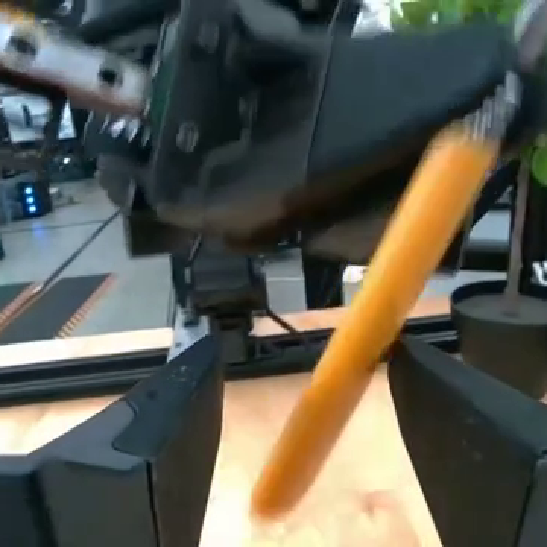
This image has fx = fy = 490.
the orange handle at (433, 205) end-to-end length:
85 mm
